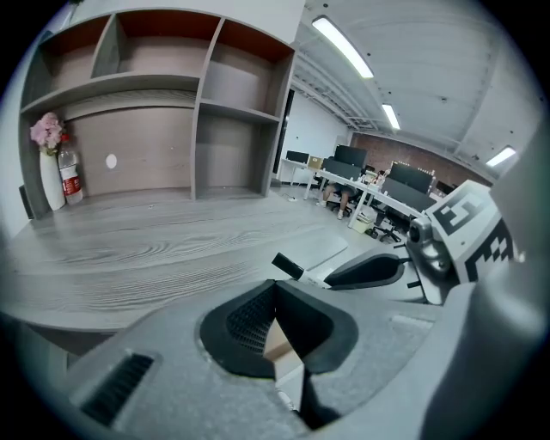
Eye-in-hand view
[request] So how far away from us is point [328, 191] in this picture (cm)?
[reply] The depth is 256.9 centimeters.
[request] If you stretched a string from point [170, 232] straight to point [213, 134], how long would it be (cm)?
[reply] Around 36.8 centimeters.
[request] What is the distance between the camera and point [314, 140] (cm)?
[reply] It's roughly 359.3 centimeters from the lens.
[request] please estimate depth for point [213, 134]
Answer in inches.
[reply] Point [213, 134] sits about 15.2 inches away.
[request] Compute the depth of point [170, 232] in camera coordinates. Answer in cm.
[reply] Around 21.2 centimeters.
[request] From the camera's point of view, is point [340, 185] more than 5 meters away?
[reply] no
